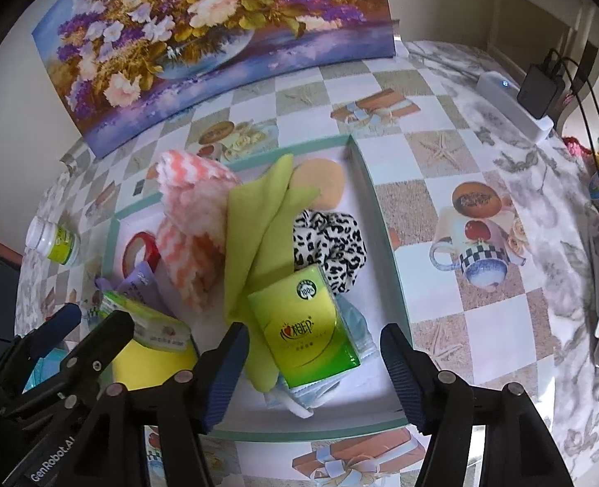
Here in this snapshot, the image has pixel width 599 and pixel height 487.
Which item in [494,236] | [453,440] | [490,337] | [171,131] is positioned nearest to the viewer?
[453,440]

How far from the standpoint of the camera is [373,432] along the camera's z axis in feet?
0.39

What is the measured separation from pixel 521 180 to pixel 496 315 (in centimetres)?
14.7

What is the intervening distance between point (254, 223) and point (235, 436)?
6.18 inches

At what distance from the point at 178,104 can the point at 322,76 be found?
0.766ft

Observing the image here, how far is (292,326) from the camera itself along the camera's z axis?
0.14m

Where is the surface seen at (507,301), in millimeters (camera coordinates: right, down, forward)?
(167, 44, 149)

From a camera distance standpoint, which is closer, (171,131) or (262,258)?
(262,258)

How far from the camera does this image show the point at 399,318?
0.16m

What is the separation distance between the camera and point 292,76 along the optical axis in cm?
30.9

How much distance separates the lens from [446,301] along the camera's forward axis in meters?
0.17

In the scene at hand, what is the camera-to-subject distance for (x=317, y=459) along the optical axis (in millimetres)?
141

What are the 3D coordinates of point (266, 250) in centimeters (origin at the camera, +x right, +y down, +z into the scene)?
(-2.2, 0.4, 16.7)

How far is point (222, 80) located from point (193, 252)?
297mm

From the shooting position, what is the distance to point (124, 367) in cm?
17.1

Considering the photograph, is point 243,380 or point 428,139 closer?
point 243,380

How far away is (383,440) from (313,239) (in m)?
0.16

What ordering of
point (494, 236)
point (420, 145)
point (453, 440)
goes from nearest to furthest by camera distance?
point (453, 440), point (494, 236), point (420, 145)

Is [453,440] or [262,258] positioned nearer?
[453,440]

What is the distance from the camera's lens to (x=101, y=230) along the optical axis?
29.9 centimetres

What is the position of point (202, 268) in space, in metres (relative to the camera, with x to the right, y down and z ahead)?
(-0.072, 0.018, 0.179)

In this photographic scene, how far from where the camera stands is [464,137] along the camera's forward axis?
212mm

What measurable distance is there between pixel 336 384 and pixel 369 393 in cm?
2.6
